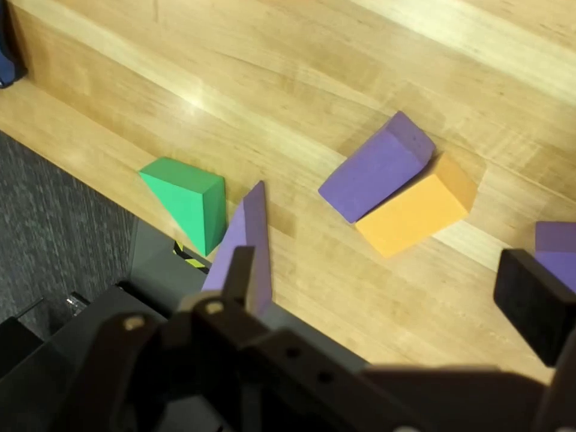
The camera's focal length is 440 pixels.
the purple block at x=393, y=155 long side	8 cm
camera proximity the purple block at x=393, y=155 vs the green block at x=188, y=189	the purple block
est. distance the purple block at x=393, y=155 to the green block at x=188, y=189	19 cm
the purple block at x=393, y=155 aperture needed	4 cm
